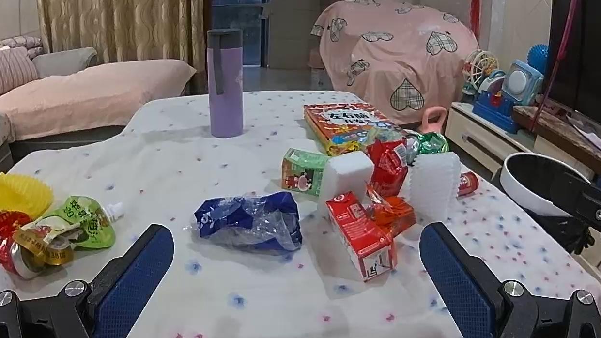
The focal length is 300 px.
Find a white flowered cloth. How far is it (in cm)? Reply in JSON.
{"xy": [261, 330], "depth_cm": 20.7}
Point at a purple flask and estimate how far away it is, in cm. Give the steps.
Position in the image: (225, 84)
Opposite edges: (207, 83), (242, 83)
Size in pixels = 242 − 207 = 35 px
Physical size ≈ 6.3 cm
Depth = focal length × physical size / size in pixels = 300 × 6.3 / 35 = 54.0 cm
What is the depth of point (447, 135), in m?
1.59
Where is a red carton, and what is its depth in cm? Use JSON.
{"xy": [360, 241], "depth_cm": 25.8}
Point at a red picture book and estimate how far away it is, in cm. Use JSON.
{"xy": [341, 120], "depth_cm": 58.1}
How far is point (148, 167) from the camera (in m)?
0.43
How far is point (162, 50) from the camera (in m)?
2.17
